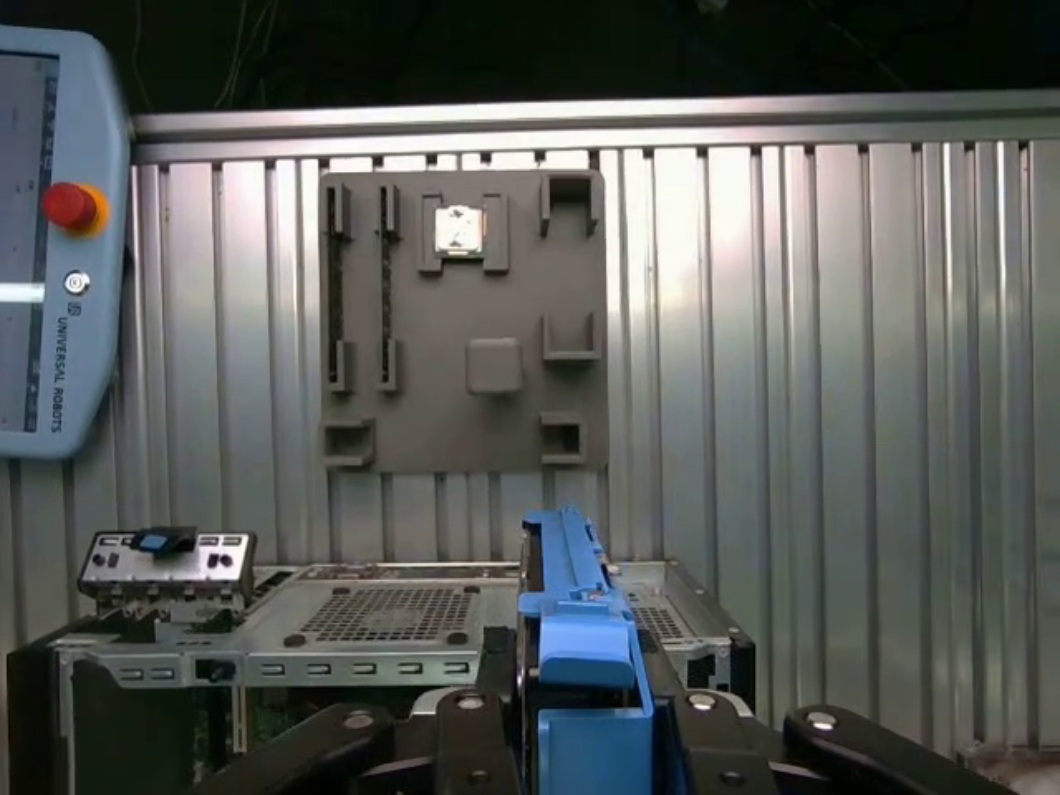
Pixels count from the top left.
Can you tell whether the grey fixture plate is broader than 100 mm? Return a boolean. true
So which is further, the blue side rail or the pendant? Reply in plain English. Of the pair the blue side rail and the pendant, the one farther out is the pendant.
